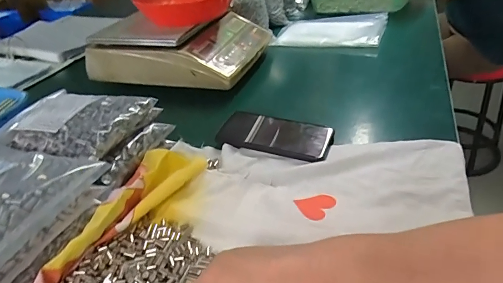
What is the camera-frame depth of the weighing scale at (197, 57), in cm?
80.2
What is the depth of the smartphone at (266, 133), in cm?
53.0
